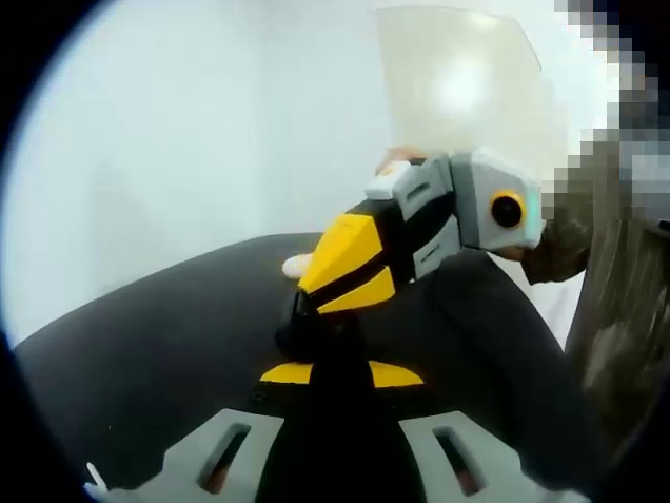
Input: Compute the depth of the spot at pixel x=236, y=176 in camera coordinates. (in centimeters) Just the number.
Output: 66.3
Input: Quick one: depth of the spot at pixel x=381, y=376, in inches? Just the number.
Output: 3.3
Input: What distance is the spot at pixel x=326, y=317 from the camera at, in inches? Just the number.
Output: 4.2
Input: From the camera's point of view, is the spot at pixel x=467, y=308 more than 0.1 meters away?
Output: yes
